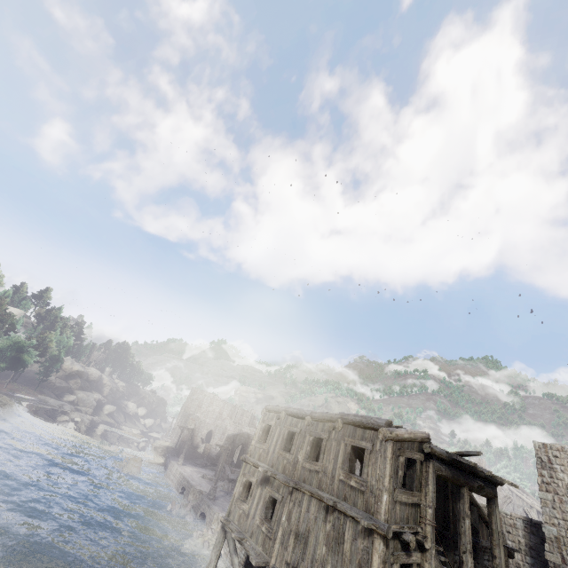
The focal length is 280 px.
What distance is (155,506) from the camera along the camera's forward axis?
91.7 ft

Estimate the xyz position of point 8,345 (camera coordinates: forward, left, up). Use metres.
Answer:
(53.81, 52.21, -11.69)

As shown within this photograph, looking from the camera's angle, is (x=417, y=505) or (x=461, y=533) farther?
(x=461, y=533)

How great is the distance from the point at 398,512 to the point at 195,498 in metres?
30.0

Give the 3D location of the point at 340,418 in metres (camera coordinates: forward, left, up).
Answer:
(11.86, -2.35, -5.61)

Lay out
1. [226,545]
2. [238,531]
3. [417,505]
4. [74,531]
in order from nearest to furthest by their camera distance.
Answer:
[417,505] → [238,531] → [74,531] → [226,545]

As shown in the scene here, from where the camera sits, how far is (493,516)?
11.6 metres

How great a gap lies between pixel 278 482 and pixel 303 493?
2.06m

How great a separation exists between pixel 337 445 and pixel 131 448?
198 ft

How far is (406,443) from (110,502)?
2928cm

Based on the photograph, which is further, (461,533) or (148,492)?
(148,492)

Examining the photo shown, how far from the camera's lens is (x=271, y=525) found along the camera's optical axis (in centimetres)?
1196

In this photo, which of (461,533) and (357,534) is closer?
(357,534)

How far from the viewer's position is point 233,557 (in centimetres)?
1290

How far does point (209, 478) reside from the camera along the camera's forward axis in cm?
3906

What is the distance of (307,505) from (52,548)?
1731 centimetres

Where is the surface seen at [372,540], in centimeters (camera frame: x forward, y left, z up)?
(851, -265, -770)

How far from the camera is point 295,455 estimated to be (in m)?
13.0

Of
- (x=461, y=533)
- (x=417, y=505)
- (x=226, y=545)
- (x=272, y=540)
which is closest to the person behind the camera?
(x=417, y=505)

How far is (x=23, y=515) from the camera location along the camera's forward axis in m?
19.4

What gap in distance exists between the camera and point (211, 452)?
53.3 meters

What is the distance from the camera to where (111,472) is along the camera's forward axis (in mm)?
33219

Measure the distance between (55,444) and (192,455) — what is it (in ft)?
68.7
